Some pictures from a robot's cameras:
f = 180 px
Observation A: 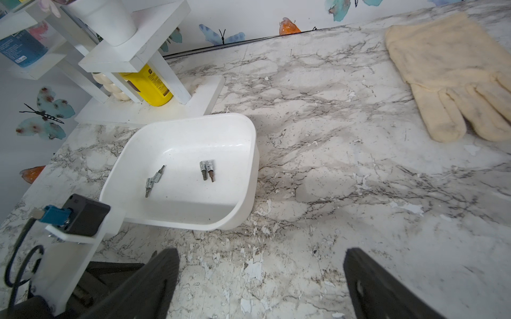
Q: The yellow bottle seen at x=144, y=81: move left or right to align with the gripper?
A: right
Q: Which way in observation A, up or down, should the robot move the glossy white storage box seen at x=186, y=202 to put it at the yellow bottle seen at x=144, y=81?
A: up
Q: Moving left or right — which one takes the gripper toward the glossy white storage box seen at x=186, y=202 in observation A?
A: left
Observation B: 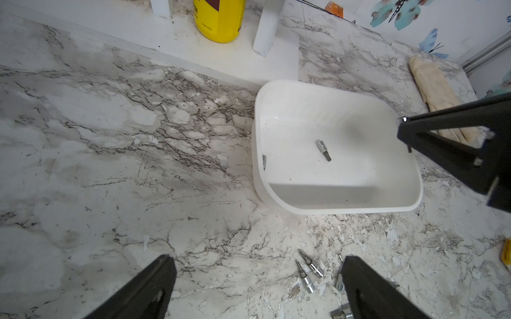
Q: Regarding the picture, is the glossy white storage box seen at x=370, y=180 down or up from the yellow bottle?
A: down
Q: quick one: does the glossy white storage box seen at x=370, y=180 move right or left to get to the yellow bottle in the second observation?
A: left
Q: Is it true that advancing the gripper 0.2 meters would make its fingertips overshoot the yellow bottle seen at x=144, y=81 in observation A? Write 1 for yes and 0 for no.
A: 0
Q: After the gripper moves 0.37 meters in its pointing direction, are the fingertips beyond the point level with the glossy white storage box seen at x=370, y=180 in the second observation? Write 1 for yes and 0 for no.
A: 1
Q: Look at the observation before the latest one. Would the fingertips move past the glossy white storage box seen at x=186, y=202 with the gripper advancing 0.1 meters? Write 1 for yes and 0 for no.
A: 0
